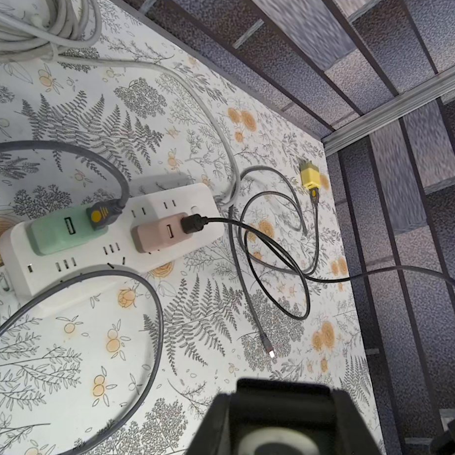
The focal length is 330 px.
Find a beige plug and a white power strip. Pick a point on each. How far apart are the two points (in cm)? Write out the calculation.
Beige plug: at (160, 234), depth ≈ 31.6 cm
White power strip: at (35, 273), depth ≈ 26.4 cm
Difference across the image ≈ 8.6 cm
Depth difference = 31.6 − 26.4 = 5.2 cm
Distance = √(difference across the image² + depth difference²) = √(8.6² + 5.2²) = 10.0 cm
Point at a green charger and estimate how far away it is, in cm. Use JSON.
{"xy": [62, 229], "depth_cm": 24.5}
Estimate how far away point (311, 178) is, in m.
0.71
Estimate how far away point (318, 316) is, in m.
0.62
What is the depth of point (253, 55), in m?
0.63
